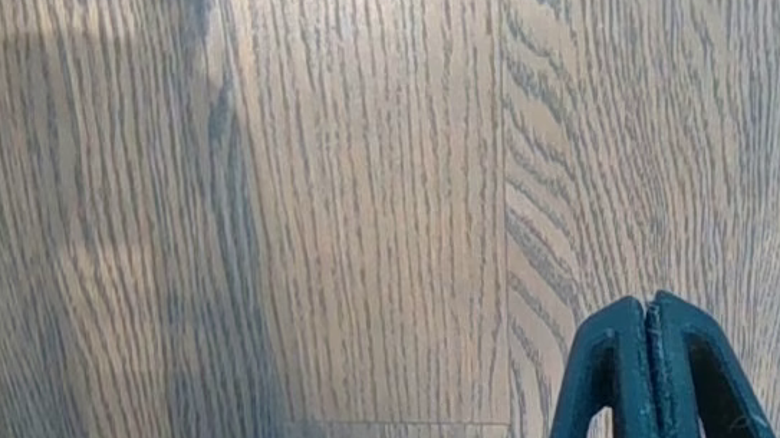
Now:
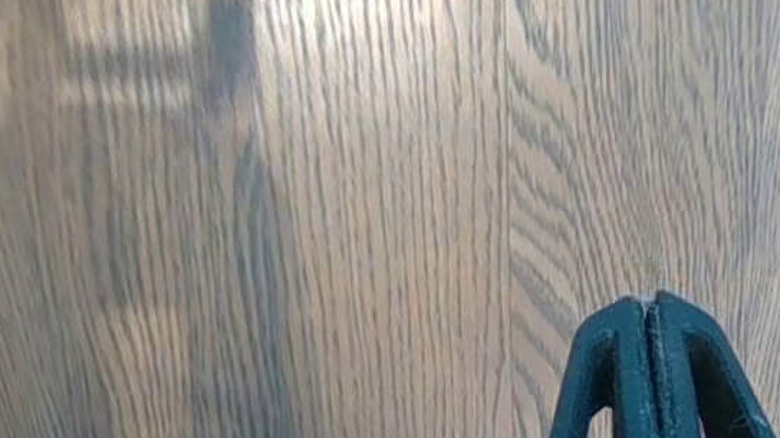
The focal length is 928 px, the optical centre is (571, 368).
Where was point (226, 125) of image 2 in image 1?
[198, 72]
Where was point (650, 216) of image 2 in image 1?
[655, 170]
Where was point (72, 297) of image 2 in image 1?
[42, 257]
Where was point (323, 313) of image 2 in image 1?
[309, 274]
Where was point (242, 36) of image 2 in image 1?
out of view
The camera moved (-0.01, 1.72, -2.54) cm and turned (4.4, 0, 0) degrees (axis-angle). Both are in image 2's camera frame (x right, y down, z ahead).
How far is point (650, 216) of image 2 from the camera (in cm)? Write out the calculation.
Same point in image 1: (655, 170)
Lens distortion: small
Corrected for the turn = (655, 170) rotated by (-4.4, 0, 0) degrees = (654, 243)
Shift in y = 243 − 216 = 27 px
Pixels from centre = 243 − 368 = -125 px
Depth = (focal length × move down − pixels from centre × move ahead) / shift = (928 × 1.72 − (-125) × (-2.54)) / 27 = (1596.16 − 317.5) / 27 = 1278.66 / 27 = 47.4 cm
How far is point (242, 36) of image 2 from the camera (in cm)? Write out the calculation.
Same point in image 1: out of view, so can't triangulate
Depth ≈ 44.8 cm
